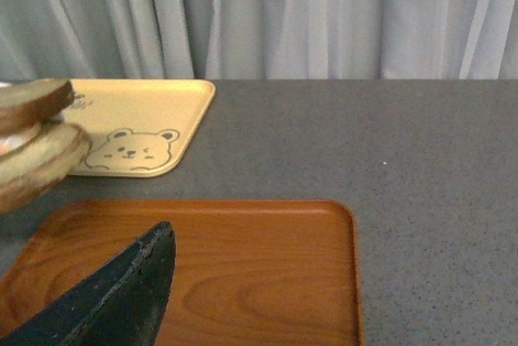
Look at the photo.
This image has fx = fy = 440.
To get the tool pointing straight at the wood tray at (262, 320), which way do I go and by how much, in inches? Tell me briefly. Approximately 2.1 inches to the left and 9.0 inches down.
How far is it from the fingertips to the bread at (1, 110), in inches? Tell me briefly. It's 14.0 inches.
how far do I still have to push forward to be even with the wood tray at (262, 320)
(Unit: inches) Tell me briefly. Estimated 5.9 inches.
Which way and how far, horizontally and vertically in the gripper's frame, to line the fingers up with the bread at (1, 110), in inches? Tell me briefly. You'd move 10.2 inches to the left and 3.2 inches down.
